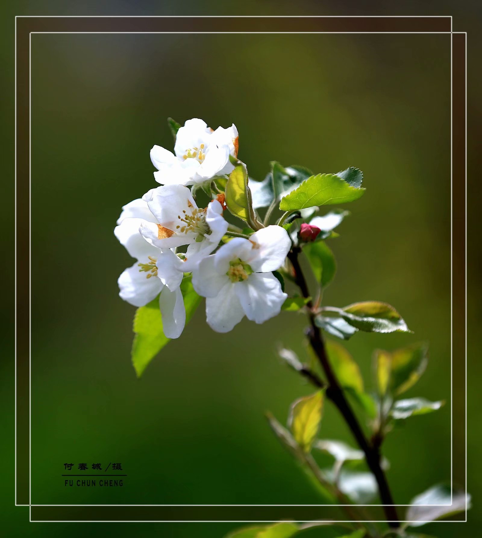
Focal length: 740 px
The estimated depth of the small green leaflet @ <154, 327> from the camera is 31 centimeters.
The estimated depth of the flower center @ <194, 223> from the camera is 27 centimeters.
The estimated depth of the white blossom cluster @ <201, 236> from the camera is 28 centimeters.
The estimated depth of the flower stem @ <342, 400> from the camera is 32 centimeters.
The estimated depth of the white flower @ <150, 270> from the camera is 30 centimeters.
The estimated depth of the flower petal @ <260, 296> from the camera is 27 centimeters.
